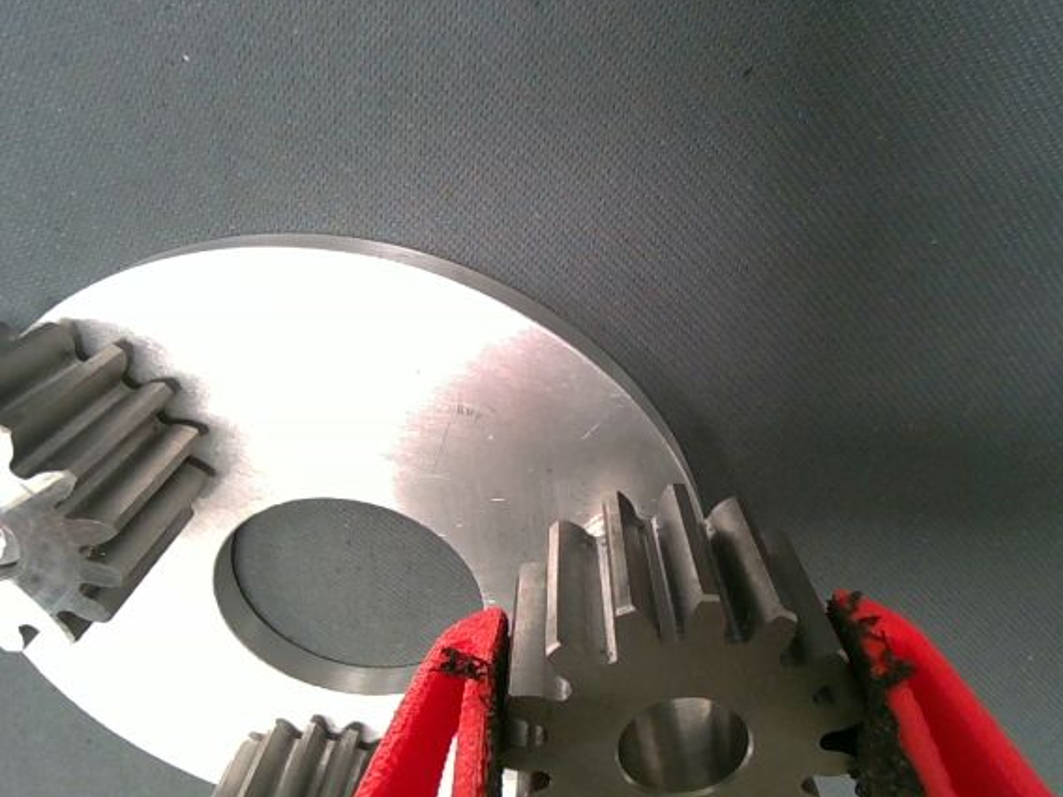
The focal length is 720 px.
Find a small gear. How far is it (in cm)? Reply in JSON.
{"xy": [681, 681], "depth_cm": 7.8}
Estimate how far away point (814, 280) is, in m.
0.114
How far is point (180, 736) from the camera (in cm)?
15.6
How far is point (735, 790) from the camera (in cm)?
8.6
